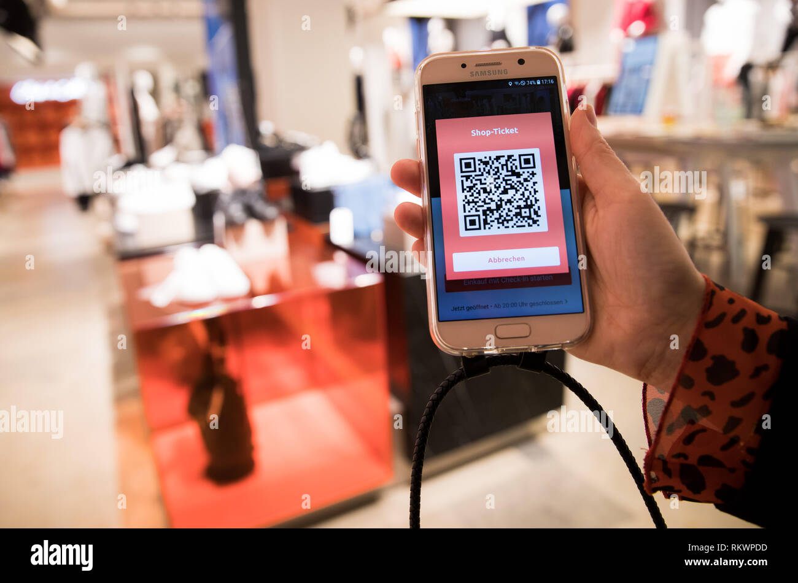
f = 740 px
Q1. In this picture, how far from the camera is the spot at (550, 323)?
A1. 14.2in from the camera.

Q2. the smartphone seen at (501, 202) further than 11in from cam
Reply YES or NO.
A2. YES

Q3. How far is the leopard print sleeve seen at (717, 402) from me, looking through this camera?
A3. Its depth is about 13.4in.

Q4. Find the distance between the spot at (729, 375) and the camera.
A4. Somewhere near 13.4in.

